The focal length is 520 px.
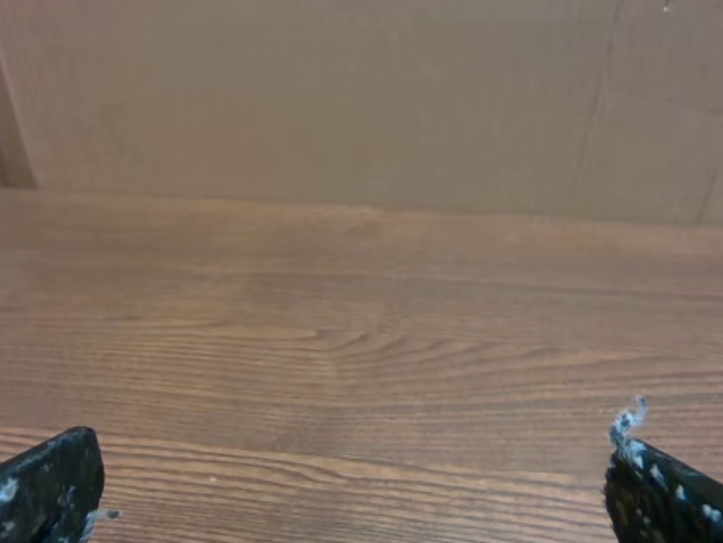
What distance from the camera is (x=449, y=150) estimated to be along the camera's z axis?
58.2 centimetres

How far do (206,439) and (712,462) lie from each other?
0.295 meters

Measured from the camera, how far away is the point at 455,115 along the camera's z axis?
563 mm

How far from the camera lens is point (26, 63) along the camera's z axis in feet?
1.933

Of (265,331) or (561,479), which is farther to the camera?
(265,331)

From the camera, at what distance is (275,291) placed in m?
0.453

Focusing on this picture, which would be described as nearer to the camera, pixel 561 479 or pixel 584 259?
pixel 561 479

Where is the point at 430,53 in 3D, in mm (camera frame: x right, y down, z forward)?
(70, -224, 535)

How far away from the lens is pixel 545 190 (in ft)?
1.938

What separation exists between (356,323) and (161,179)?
36.6cm

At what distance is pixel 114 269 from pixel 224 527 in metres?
0.309

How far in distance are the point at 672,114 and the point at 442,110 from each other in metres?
0.238

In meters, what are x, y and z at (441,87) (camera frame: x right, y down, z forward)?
(0.084, -0.195, 0.550)

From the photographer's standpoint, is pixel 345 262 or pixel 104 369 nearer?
pixel 104 369

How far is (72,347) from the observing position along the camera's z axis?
0.386 m

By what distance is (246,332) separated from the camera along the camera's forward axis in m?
0.402

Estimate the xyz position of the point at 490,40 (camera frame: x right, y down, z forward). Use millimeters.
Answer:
(130, -232, 523)

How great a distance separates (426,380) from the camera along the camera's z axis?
1.161 feet

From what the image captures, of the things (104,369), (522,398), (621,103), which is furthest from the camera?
(621,103)

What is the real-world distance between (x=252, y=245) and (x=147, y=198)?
0.639 ft

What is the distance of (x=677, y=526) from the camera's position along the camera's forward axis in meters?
0.075

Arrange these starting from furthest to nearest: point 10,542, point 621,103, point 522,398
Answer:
1. point 621,103
2. point 522,398
3. point 10,542

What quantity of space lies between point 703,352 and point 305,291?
1.026ft
